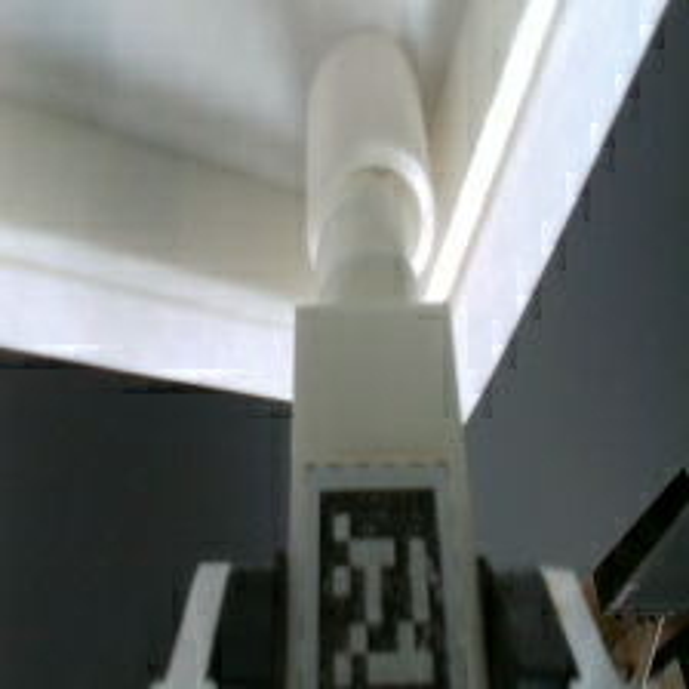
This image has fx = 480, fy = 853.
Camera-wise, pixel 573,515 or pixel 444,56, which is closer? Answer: That's pixel 444,56.
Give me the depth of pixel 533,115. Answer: Depth: 4.4 in.
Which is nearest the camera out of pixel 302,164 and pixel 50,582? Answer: pixel 302,164
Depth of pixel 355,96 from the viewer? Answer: 4.7 in, roughly.
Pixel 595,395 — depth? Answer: Close to 8.4 in.
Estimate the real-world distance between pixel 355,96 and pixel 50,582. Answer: Best guess: 9.8 in.
